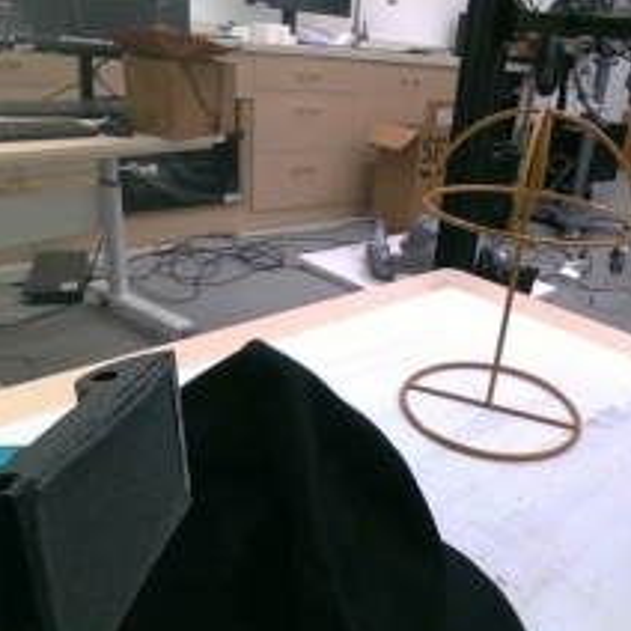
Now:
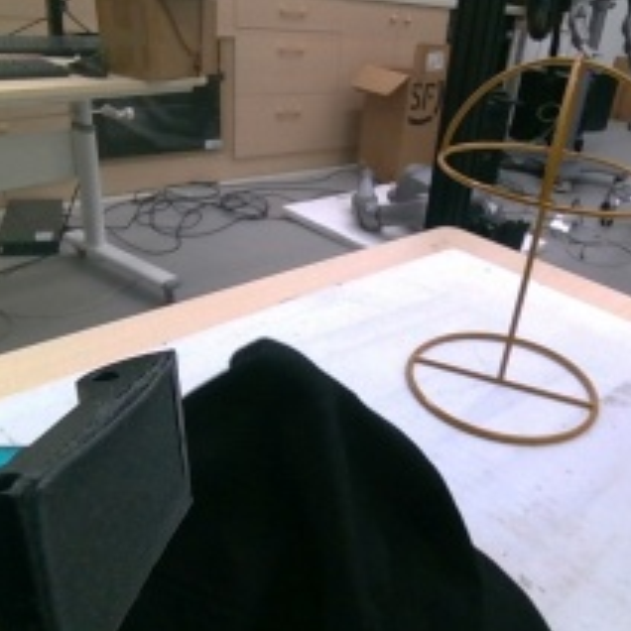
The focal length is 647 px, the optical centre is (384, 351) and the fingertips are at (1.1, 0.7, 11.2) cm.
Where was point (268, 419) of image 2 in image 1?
[250, 402]
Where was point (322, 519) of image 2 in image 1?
[293, 481]
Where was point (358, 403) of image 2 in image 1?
[327, 390]
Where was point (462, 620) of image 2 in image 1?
[425, 590]
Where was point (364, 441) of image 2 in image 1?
[333, 422]
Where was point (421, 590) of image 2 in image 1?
[386, 559]
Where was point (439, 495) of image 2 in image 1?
[404, 477]
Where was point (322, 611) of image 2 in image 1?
[293, 561]
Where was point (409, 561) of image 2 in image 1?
[375, 532]
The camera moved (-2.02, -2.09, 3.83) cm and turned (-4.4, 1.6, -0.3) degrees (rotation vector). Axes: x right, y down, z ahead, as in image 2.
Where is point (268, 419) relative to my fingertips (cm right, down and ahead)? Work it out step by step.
In image 1: (250, 402)
Lens distortion: small
Corrected for the turn = (250, 402) rotated by (4.4, -1.6, 0.3) degrees = (231, 352)
Disparity in y = 352 − 419 = -67 px
Pixels from centre = 352 − 351 = 1 px
Depth = (focal length × move down − pixels from centre × move ahead) ÷ disparity = (647 × (-2.09) − 1 × 3.83) ÷ (-67) = (-1352.23 − 3.83) ÷ (-67) = -1356.06 ÷ (-67) = 20.2 cm
Right of the camera = (x − centre x) × depth ÷ focal length = (268 − 384) × 20.2 ÷ 647 = -3.6 cm
Down from the camera = (y − centre y) × depth ÷ focal length = (419 − 351) × 20.2 ÷ 647 = 2.1 cm
Offset = (right, down, depth) − fingertips = (-3.6, 2.1, 20.2) − (1.1, 0.7, 11.2) = (-4.7, 1.4, 9.0) cm
Would closing now pinch that exact spot? no
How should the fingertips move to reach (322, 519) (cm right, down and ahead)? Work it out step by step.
In image 1: (293, 481)
Lens distortion: small
Corrected for the turn = (293, 481) rotated by (4.4, -1.6, 0.3) degrees = (275, 430)
Disparity in y = 430 − 519 = -89 px
Pixels from centre = 430 − 351 = 79 px
Depth = (focal length × move down − pixels from centre × move ahead) ÷ disparity = (647 × (-2.09) − 79 × 3.83) ÷ (-89) = (-1352.23 − 302.57) ÷ (-89) = -1654.8 ÷ (-89) = 18.6 cm
Right of the camera = (x − centre x) × depth ÷ focal length = (322 − 384) × 18.6 ÷ 647 = -1.8 cm
Down from the camera = (y − centre y) × depth ÷ focal length = (519 − 351) × 18.6 ÷ 647 = 4.8 cm
Offset = (right, down, depth) − fingertips = (-1.8, 4.8, 18.6) − (1.1, 0.7, 11.2) = (-2.9, 4.1, 7.4) cm
Would closing now pinch that exact spot? no
